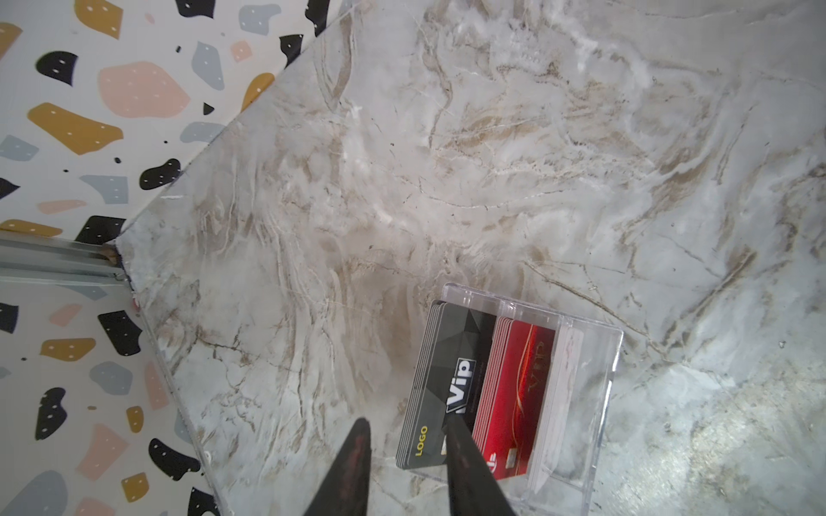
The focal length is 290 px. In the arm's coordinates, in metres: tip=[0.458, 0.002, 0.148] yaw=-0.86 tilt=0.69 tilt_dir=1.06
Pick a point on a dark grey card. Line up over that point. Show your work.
Dark grey card: at (446, 348)
Where the gripper would land: (438, 393)
Error right in the image ≈ 0.005 m
Error up in the image ≈ 0.023 m
Image right, in the arm's axes = (cos(yaw), sin(yaw)) = (cos(-0.86), sin(-0.86)) = (0.652, -0.758)
Image up, in the arm's axes = (-sin(yaw), cos(yaw)) = (0.758, 0.652)
Move = error right * image right + error up * image up = 0.005 * (0.652, -0.758) + 0.023 * (0.758, 0.652) = (0.021, 0.011) m
New position = tip + move = (0.458, 0.002) + (0.021, 0.011) = (0.479, 0.013) m
Length of the move = sqrt(0.021^2 + 0.011^2) = 0.024 m
Lined up already (within 0.02 m)? 0.024 >= 0.02, so no
